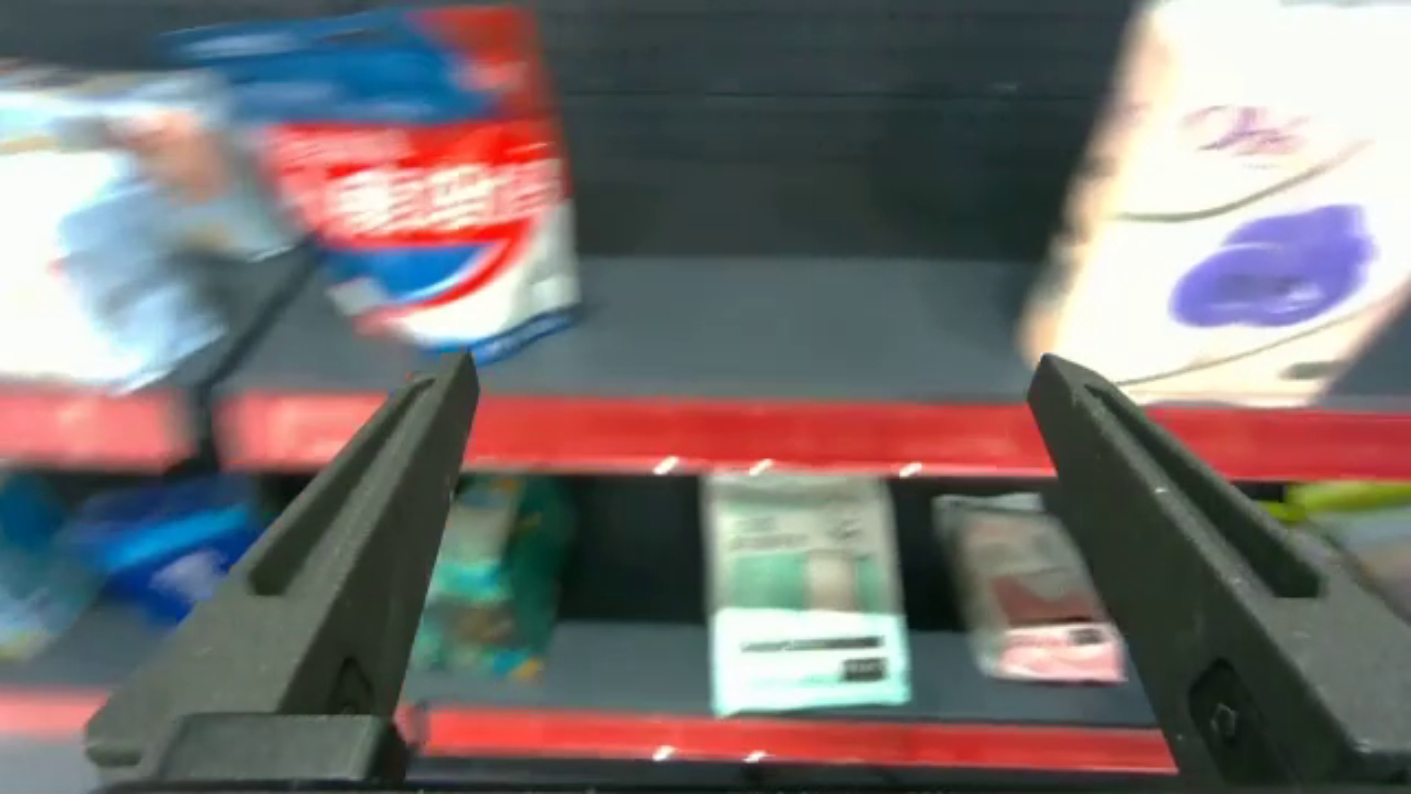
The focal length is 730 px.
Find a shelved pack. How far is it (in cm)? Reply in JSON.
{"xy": [801, 532], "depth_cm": 68.1}
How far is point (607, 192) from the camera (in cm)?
55.7
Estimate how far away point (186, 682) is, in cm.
7.0
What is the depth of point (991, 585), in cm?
70.5
